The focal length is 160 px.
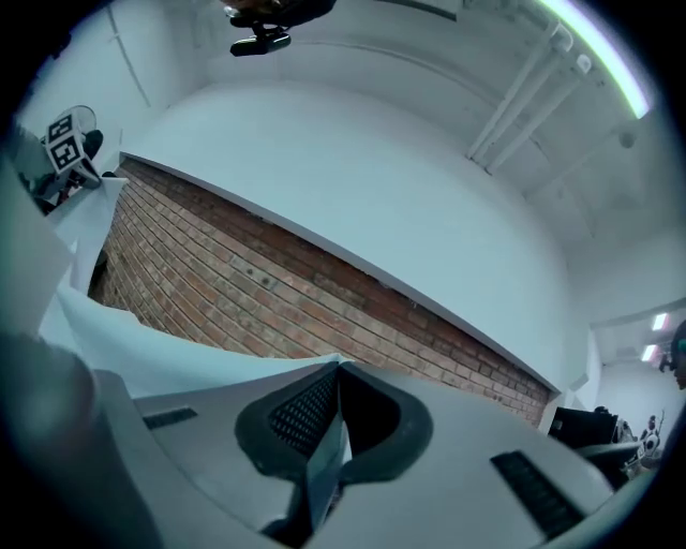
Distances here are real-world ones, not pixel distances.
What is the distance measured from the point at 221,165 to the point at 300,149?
0.410m

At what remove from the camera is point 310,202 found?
1.933 ft

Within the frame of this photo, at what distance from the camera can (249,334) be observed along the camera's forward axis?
0.559 m

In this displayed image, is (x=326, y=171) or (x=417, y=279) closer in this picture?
(x=417, y=279)

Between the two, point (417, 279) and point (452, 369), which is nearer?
point (417, 279)

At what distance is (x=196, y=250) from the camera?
24.16 inches

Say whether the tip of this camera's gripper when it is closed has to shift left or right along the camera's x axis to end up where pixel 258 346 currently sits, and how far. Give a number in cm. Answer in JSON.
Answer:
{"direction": "left", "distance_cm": 31.0}

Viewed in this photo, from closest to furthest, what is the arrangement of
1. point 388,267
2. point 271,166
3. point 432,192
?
1. point 388,267
2. point 271,166
3. point 432,192

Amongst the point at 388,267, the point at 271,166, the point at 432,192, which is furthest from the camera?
the point at 432,192

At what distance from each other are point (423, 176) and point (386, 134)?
414 millimetres

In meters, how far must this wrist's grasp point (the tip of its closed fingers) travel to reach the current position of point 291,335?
0.535

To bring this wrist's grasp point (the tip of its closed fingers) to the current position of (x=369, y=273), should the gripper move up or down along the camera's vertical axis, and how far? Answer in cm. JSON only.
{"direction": "up", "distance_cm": 7.7}

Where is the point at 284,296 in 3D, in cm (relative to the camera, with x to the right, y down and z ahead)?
(-22.8, 6.5, 61.9)

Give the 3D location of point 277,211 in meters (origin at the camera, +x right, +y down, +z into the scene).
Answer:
(-0.246, -0.258, 0.561)

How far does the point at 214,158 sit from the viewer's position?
2.000 ft

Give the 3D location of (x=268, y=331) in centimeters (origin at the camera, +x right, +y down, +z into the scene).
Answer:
(-28.1, 19.7, 57.3)

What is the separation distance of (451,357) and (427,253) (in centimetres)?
50.2

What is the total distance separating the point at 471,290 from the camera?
58.5cm

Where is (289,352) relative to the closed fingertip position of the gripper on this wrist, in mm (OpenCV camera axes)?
(-189, 217, 458)

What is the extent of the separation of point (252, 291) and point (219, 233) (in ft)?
1.160

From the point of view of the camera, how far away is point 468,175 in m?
0.839

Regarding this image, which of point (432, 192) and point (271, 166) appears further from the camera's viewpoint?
point (432, 192)

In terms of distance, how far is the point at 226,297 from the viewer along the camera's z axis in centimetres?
58.3

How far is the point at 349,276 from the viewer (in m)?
0.674

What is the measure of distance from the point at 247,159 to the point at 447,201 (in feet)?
3.394

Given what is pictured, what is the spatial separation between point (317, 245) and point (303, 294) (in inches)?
8.06

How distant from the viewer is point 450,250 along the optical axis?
620 mm
